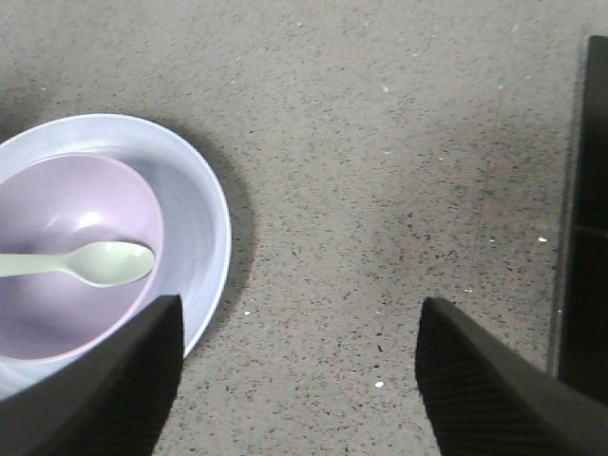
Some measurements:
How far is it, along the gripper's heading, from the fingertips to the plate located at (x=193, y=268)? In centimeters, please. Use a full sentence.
Moving straight along its axis, the tool tip reaches the level of the plate located at (x=193, y=268) after 19.8 centimeters.

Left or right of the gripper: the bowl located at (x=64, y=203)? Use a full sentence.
The lateral correction needed for the bowl located at (x=64, y=203) is to the left.

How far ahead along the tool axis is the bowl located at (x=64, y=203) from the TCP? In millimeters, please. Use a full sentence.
To be level with the bowl located at (x=64, y=203), the gripper must still advance 231 millimeters.

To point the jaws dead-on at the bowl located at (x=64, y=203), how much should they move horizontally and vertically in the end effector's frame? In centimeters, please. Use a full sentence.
The sideways and vertical offset from the gripper's axis to the bowl located at (x=64, y=203) is 17.6 centimeters left and 4.9 centimeters down.

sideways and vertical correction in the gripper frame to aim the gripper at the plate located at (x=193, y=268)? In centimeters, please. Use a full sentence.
In the gripper's frame, pointing the fingers straight at the plate located at (x=193, y=268) calls for a shift of 7.7 centimeters left and 8.7 centimeters down.

